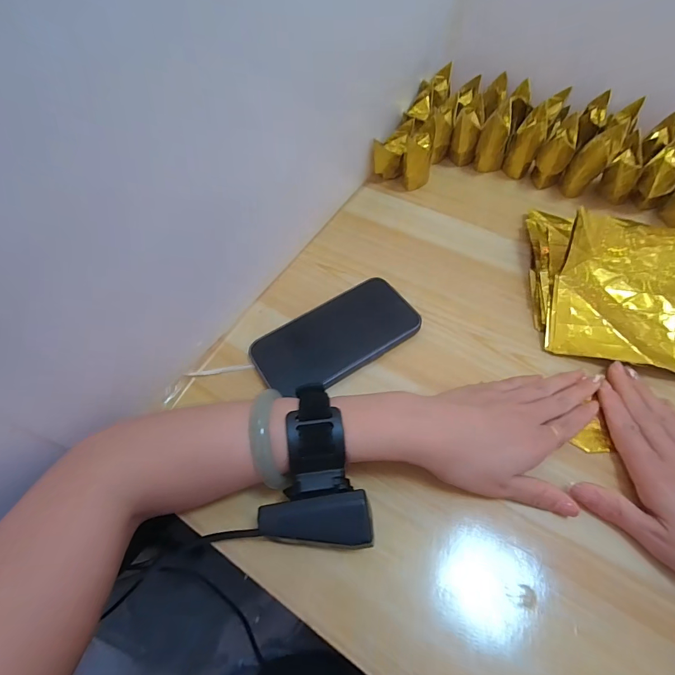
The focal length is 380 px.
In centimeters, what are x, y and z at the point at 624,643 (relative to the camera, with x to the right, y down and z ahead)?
(16.6, 17.8, 21.8)

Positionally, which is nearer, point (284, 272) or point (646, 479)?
point (646, 479)

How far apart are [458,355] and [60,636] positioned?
307 millimetres

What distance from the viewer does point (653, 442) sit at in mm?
266

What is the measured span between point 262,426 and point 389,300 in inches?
6.98

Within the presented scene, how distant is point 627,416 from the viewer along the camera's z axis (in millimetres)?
281

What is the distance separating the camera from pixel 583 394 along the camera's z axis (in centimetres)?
29.7

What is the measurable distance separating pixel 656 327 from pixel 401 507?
258 millimetres

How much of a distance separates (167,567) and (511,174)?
28.52 inches

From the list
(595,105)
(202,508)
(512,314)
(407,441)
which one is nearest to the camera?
(407,441)

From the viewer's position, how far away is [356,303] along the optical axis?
35.5cm

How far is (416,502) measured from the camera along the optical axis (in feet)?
0.866

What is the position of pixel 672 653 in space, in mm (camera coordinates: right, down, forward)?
(192, 181, 216)

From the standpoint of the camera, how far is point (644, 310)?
323 mm

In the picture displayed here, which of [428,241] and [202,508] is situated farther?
[428,241]

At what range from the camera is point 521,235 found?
0.407 m

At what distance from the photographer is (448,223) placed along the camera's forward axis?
432 millimetres

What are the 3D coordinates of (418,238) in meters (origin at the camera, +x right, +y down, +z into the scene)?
(0.090, -0.111, 0.424)

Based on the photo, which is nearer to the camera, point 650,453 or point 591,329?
point 650,453

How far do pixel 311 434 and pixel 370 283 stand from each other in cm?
18.4

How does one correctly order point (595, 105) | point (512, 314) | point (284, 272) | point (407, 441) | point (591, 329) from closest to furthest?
1. point (407, 441)
2. point (591, 329)
3. point (512, 314)
4. point (284, 272)
5. point (595, 105)

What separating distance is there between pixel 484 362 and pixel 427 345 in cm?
5.1

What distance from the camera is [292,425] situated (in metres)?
0.232
